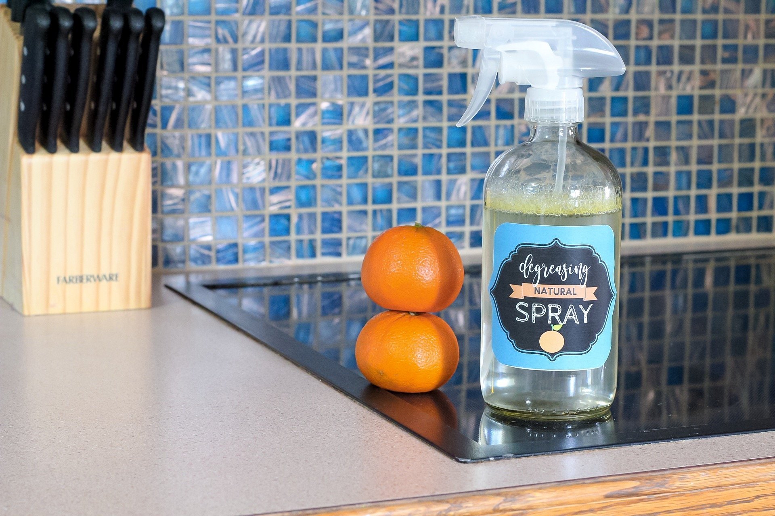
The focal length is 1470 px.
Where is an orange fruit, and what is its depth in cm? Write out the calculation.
Position in the image: (412, 269)
Edges: (361, 266), (463, 273)
Apparent size = √((463 - 361)² + (273 - 266)²) = 102 px
True size ≈ 6.0 cm
Distance = focal length × true size / apparent size = 1470 × 6.0 / 102 = 86.5 cm
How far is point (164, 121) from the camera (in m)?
1.250
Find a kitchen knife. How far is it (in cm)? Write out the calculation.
Position in the image: (32, 74)
Edges: (26, 152), (38, 5)
Apparent size = √((38 - 26)² + (152 - 5)²) = 147 px
True size ≈ 10.3 cm
Distance = focal length × true size / apparent size = 1470 × 10.3 / 147 = 103.0 cm
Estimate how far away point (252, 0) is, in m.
1.256
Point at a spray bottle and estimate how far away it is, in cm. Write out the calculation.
Position in the image: (548, 223)
Edges: (539, 19), (554, 415)
Apparent size = √((554 - 539)² + (415 - 19)²) = 396 px
True size ≈ 21.6 cm
Distance = focal length × true size / apparent size = 1470 × 21.6 / 396 = 80.2 cm
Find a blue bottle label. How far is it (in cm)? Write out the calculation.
Position in the image: (552, 296)
Edges: (551, 370), (554, 226)
Apparent size = √((554 - 551)² + (370 - 226)²) = 144 px
True size ≈ 7.8 cm
Distance = focal length × true size / apparent size = 1470 × 7.8 / 144 = 79.6 cm
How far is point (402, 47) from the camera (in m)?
1.312
